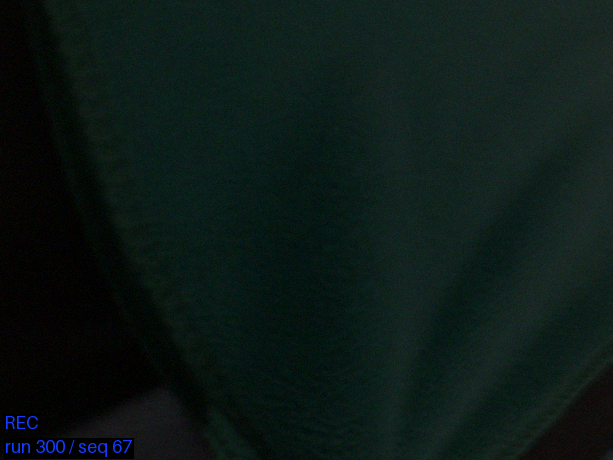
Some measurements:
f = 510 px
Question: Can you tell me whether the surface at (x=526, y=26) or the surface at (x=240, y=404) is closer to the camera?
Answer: The surface at (x=240, y=404) is nearer.

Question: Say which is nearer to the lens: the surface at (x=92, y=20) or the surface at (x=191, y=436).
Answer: The surface at (x=92, y=20) is in front.

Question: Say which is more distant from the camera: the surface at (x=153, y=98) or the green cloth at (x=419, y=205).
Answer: The green cloth at (x=419, y=205) is the more distant one.

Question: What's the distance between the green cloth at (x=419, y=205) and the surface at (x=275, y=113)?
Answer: I get 4.9 cm.

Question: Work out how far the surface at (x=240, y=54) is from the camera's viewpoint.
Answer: Depth: 11.1 cm.

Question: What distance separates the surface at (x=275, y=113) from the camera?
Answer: Approximately 11.6 cm.

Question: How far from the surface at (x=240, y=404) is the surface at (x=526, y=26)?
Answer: Estimated: 14.9 cm.

